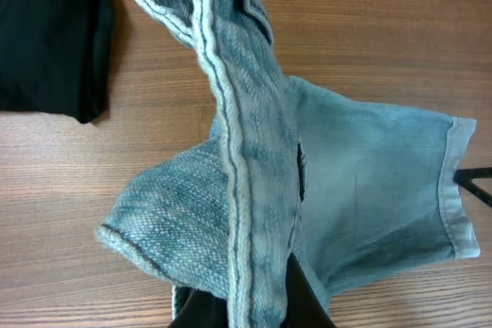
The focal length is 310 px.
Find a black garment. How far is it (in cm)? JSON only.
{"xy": [32, 44], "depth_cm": 30.4}
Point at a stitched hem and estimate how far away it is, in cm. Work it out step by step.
Location: (457, 223)
Opposite edges: (455, 117), (460, 258)
Size in the image = √((460 − 455)² + (258 − 117)²) = 141 px
Actual size ≈ 18.9 cm
Distance from the camera = focal length × actual size / size in the image = 310 × 18.9 / 141 = 41.6 cm
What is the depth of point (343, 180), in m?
0.388
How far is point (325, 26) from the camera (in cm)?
38.4
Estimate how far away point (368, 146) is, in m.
0.392
